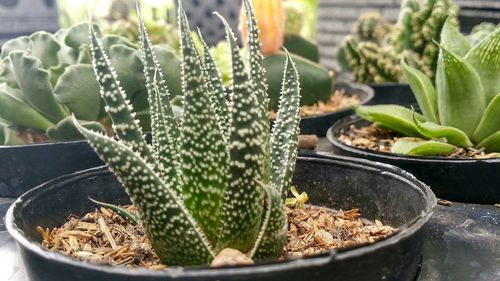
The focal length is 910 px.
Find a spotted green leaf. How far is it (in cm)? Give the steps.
Location: (200, 141)
Edge pixels: (180, 1), (212, 239)
Size in pixels = sqrt((212 - 180)^2 + (239 - 1)^2) = 240 px
Physical size ≈ 7.1 cm
Depth = focal length * physical size / size in pixels = 910 * 7.1 / 240 = 26.9 cm
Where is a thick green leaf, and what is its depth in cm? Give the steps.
Location: (242, 160)
Edge pixels: (218, 14), (244, 252)
Size in pixels = sqrt((244 - 218)^2 + (252 - 14)^2) = 239 px
Physical size ≈ 6.9 cm
Depth = focal length * physical size / size in pixels = 910 * 6.9 / 239 = 26.3 cm
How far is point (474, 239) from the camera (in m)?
0.321
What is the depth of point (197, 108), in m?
0.264
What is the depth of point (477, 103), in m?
0.392
